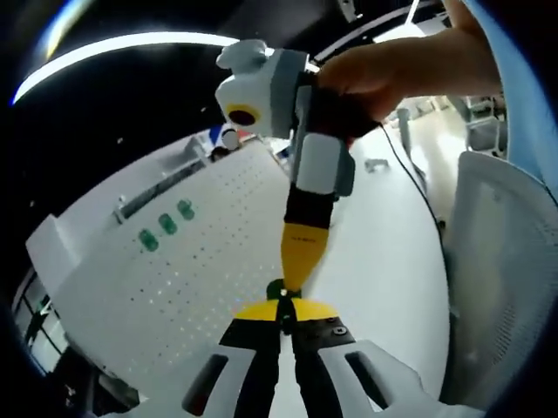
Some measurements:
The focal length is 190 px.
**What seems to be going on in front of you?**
A person holding a yellow-tipped device at your gripper

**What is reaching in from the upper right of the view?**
A person's hand and arm

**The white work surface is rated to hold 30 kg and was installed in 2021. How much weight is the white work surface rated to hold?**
30 kg

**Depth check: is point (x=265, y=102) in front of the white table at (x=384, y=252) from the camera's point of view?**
Yes.

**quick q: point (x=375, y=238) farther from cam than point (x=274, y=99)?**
Yes.

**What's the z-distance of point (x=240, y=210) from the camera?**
17.6 inches.

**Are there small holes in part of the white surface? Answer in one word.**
Yes

